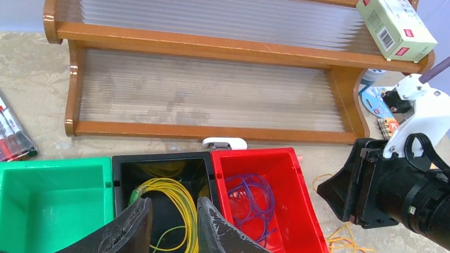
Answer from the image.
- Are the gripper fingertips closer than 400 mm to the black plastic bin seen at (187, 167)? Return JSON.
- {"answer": true}
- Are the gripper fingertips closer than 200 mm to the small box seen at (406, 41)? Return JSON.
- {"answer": false}
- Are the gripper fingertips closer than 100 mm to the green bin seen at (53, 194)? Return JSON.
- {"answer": false}
